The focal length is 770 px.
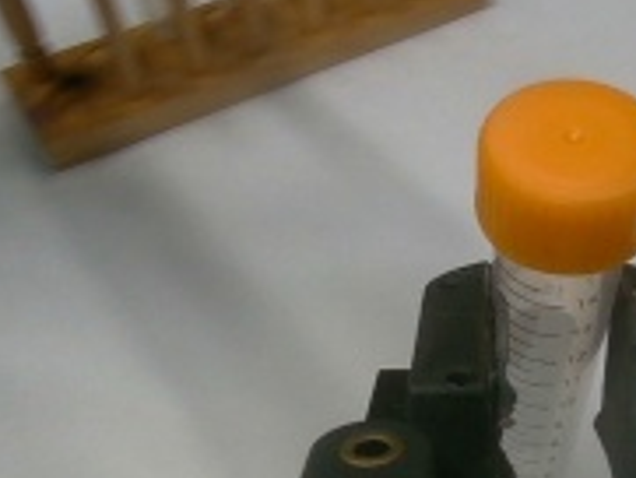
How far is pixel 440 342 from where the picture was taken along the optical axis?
83 millimetres

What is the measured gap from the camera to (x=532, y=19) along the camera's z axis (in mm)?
409

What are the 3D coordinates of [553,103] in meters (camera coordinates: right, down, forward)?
(0.022, -0.013, 0.069)

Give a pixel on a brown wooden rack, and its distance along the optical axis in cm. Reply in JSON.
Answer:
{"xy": [226, 19], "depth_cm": 40.6}

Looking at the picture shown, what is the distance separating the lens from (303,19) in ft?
1.29

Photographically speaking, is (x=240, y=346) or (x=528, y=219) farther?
(x=240, y=346)

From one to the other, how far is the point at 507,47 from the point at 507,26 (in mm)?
21

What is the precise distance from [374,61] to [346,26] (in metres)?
0.02

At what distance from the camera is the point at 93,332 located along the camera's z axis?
0.29 meters

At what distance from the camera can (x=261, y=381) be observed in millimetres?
268

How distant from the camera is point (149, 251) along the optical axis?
1.045 feet

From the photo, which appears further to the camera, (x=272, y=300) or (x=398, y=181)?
(x=398, y=181)

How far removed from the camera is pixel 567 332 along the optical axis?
80 mm

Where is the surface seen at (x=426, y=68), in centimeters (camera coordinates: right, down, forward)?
(5.6, -8.5, 38.7)

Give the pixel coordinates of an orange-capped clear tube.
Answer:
[560,346]

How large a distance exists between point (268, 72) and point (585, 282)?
0.32 meters

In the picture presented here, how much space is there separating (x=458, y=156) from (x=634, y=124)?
27.4cm

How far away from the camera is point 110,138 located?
36.1 cm

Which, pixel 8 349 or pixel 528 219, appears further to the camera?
pixel 8 349
